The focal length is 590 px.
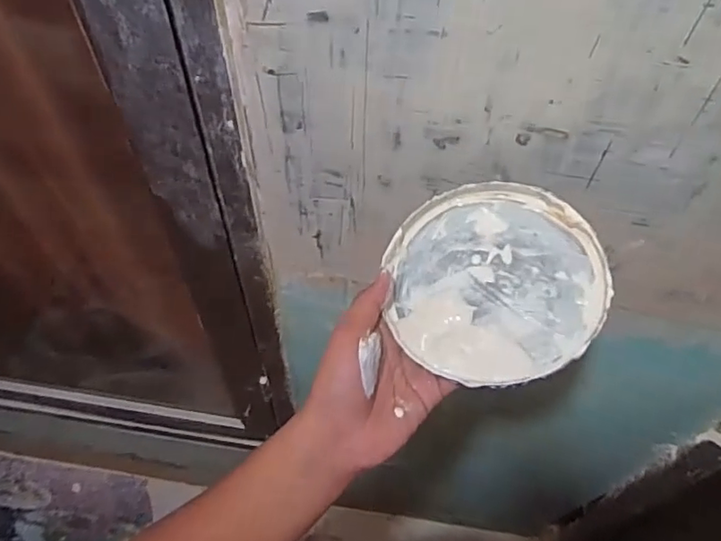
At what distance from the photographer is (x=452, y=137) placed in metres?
0.45

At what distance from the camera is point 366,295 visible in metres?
0.40

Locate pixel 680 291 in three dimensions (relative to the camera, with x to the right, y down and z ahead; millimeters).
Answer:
(305, 20, 559)

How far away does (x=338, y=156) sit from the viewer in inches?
18.86

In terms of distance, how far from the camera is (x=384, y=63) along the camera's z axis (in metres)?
0.40

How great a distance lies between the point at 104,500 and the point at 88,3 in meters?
1.34

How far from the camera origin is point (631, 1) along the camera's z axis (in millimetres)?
341

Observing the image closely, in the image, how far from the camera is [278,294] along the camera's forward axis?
2.204ft

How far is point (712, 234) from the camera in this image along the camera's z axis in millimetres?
483

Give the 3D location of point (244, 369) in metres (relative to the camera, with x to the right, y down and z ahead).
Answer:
(-0.178, 0.151, 0.895)

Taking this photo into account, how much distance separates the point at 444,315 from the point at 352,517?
1.21 meters

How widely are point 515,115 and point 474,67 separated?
2.02 inches

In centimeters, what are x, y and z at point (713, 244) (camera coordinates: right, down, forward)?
(29.8, -2.2, 49.5)

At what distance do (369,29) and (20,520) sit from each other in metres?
1.46

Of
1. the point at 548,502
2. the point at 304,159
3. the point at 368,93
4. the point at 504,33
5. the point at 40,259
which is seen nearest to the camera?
the point at 504,33

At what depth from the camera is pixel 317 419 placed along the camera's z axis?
380mm

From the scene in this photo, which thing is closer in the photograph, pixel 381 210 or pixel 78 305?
pixel 381 210

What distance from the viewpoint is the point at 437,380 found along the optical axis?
402 millimetres

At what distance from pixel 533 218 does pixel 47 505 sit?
1.48 metres

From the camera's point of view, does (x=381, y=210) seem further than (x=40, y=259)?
No

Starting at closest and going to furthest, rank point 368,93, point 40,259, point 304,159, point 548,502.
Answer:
point 368,93
point 304,159
point 548,502
point 40,259

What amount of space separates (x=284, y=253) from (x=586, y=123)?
317 mm

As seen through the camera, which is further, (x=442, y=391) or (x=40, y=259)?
(x=40, y=259)
